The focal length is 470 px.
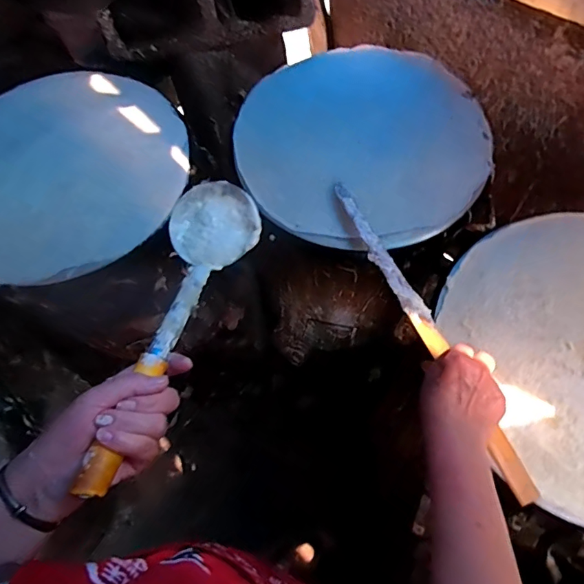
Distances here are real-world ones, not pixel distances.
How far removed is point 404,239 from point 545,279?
18.2cm

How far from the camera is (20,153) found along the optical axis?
705mm

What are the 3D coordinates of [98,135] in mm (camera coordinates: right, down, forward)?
(-294, -237, 710)

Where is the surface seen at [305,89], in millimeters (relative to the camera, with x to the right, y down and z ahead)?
(21, -331, 764)

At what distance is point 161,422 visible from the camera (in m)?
0.364

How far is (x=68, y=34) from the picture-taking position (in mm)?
1125

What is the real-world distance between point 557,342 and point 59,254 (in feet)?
2.137

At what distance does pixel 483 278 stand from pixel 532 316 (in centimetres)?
7.2

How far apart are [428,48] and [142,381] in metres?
0.892

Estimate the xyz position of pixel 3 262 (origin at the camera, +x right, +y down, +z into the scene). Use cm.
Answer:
(-40.2, -4.1, 65.1)

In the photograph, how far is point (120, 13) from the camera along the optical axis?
32.92 inches

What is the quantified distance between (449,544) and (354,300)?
461mm

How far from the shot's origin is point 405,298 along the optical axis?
22.02 inches

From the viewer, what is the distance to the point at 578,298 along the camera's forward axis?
57.2 centimetres

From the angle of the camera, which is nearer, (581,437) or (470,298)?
(581,437)

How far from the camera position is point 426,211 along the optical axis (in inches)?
25.55

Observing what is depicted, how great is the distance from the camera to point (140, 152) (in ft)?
2.278

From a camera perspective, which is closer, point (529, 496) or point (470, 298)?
point (529, 496)

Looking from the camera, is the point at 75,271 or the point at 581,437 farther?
the point at 75,271

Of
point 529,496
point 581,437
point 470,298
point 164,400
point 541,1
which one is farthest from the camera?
point 541,1

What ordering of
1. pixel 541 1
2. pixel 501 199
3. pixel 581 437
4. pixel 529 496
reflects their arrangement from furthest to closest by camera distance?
pixel 501 199, pixel 541 1, pixel 581 437, pixel 529 496

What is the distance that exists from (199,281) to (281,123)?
37.1 cm

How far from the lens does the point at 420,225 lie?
63.8 cm
